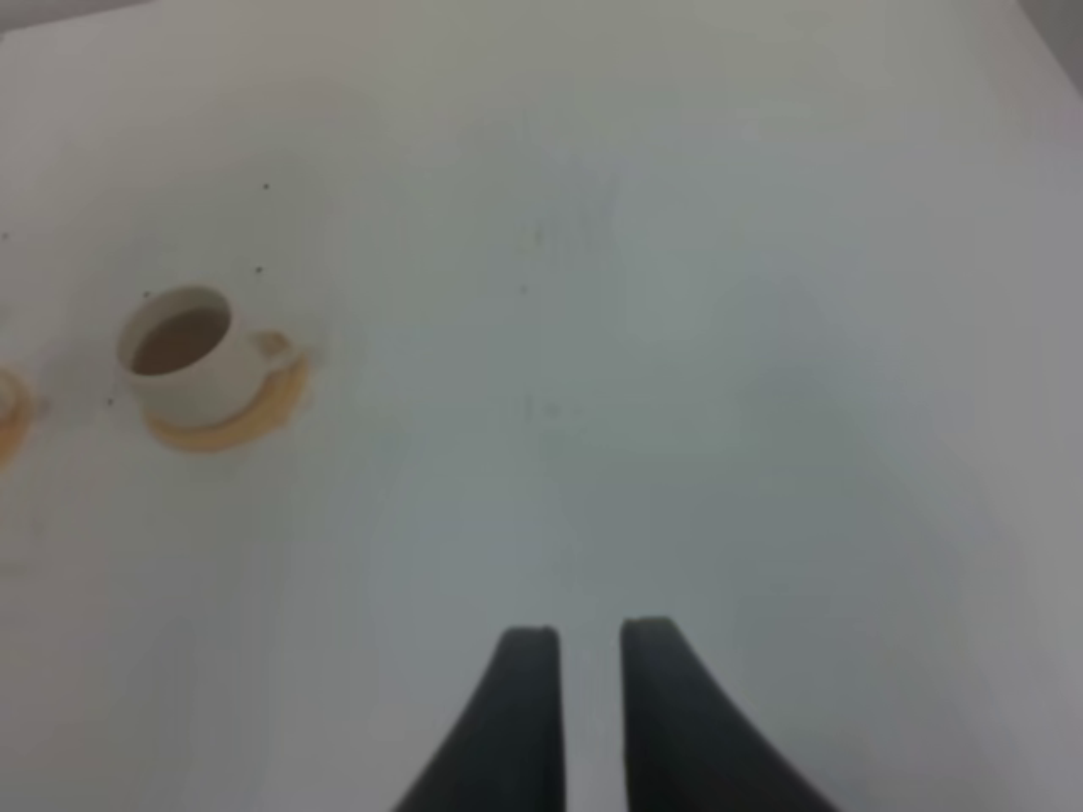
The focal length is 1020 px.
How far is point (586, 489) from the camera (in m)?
0.426
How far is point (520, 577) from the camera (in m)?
0.405
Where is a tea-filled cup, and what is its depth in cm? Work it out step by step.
Position in the image: (188, 354)
Edges: (145, 303), (248, 406)
Size in pixels = √((248 − 145)² + (406 − 303)²) = 146 px
Real size ≈ 6.6 cm
Depth = focal length × real size / size in pixels = 1020 × 6.6 / 146 = 46.1 cm
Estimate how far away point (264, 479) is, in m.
0.451
